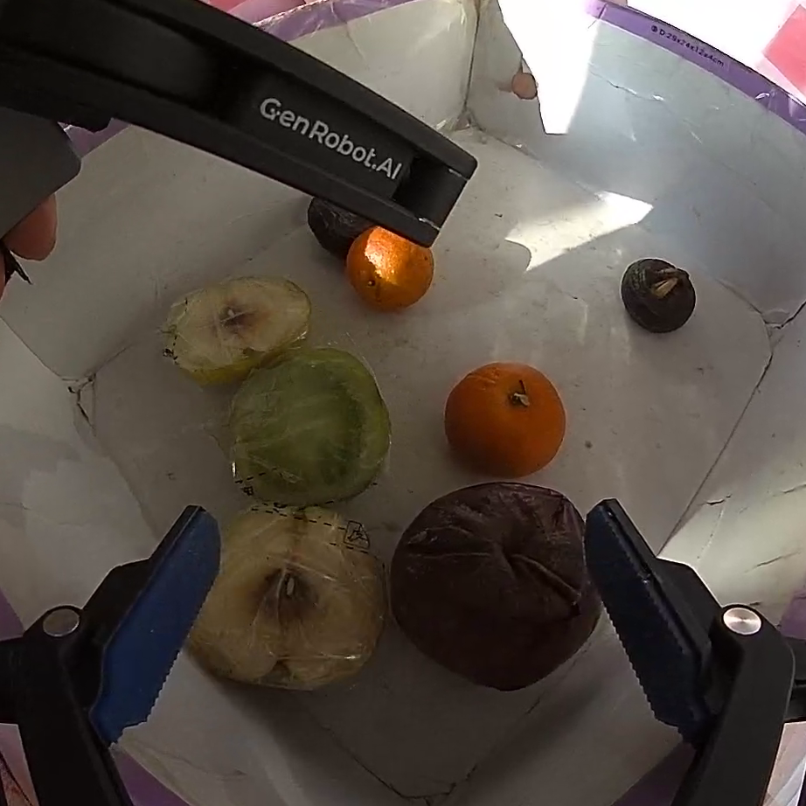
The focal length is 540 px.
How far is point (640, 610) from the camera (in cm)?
8.3
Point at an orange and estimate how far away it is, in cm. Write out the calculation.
Position in the image: (504, 417)
Endpoints: (445, 420), (565, 420)
Size in the image = 565 - 445 = 120 px
Physical size ~ 4.4 cm
Distance from the camera = focal length * physical size / size in the image = 540 * 4.4 / 120 = 19.8 cm
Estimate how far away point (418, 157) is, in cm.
8.9
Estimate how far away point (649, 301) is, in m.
0.236
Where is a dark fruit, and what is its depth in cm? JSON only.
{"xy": [495, 594], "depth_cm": 13.5}
